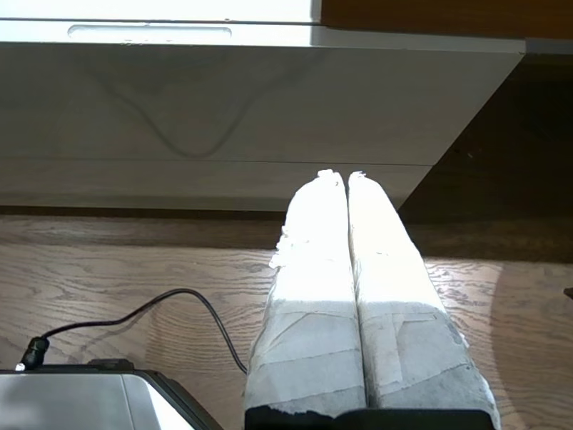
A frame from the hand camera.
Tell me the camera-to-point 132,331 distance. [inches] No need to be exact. 34 in
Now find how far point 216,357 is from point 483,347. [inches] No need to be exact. 19 in
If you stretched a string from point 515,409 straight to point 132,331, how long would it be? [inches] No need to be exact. 28 in
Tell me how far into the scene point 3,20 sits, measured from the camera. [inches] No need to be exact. 14 in
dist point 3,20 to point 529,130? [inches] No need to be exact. 35 in
